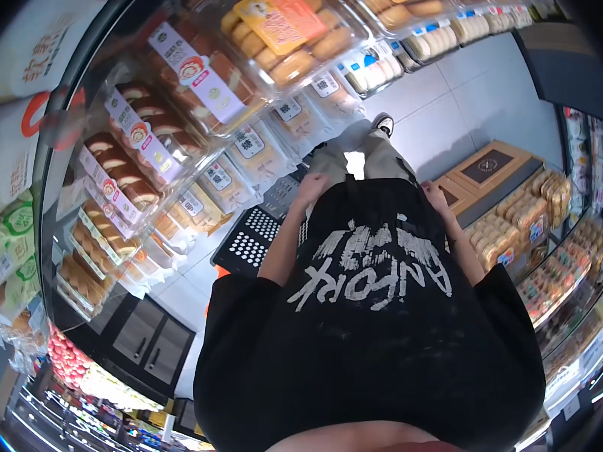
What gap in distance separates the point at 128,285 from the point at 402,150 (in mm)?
1507

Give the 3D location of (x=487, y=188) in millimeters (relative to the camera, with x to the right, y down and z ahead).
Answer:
(885, -190, 829)

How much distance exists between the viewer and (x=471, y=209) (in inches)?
33.62

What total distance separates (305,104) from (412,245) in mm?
413

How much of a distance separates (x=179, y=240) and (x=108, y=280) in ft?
1.000

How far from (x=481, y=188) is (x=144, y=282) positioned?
5.117 feet

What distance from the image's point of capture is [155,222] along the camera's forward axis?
28.31 inches

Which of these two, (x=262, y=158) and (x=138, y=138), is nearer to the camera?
(x=138, y=138)

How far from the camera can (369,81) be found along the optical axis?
0.474 metres

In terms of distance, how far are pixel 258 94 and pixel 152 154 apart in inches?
6.58

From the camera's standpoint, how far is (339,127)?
0.567 meters

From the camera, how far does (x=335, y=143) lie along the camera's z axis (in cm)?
116.7

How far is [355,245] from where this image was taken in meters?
0.326

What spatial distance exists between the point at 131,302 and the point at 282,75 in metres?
2.008

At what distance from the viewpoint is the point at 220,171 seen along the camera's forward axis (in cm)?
53.9

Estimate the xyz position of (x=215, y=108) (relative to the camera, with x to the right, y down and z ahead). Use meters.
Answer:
(-0.101, -0.141, 0.237)

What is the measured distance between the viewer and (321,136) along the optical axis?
1.894 feet

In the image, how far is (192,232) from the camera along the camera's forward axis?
0.744m

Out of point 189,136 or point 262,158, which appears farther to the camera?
point 262,158

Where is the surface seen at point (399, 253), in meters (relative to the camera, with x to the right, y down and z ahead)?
(0.128, 0.034, 0.281)
